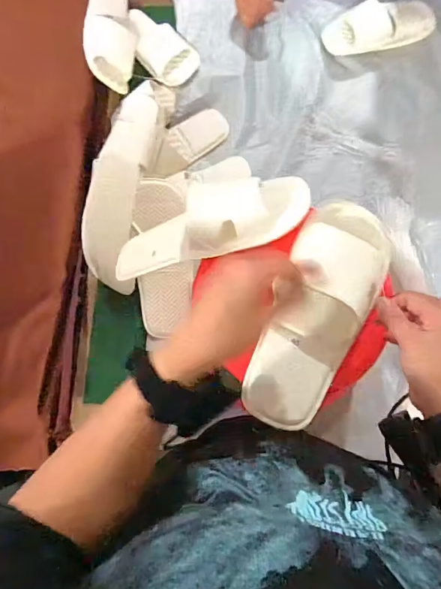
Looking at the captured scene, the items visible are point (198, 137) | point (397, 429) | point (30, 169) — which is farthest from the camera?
point (198, 137)

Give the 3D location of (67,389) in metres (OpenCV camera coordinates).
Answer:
(-0.243, 0.151, 0.677)

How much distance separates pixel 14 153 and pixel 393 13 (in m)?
0.804

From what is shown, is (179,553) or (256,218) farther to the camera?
(256,218)

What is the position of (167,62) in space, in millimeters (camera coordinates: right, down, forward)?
(-109, -478, 881)

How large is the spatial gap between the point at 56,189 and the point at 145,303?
0.267 m

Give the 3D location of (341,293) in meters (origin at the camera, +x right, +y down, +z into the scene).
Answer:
(0.132, -0.001, 0.466)

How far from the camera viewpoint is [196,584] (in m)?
0.201

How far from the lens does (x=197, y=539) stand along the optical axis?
225 mm

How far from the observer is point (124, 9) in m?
0.885

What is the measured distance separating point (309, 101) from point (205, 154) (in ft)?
0.785

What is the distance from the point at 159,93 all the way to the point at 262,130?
0.734 ft

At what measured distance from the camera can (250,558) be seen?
0.705 feet

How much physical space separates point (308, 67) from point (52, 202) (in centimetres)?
58.7

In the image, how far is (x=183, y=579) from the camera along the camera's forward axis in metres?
0.203

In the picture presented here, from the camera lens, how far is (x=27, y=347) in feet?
2.288

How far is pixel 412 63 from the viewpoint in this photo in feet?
3.062

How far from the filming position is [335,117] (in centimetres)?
86.2

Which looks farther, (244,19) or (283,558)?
(244,19)

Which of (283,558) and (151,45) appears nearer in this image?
(283,558)

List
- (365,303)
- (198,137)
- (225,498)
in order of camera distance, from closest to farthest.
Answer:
(225,498), (365,303), (198,137)

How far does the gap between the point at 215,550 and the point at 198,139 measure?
2.596 feet

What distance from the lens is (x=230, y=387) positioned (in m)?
0.378
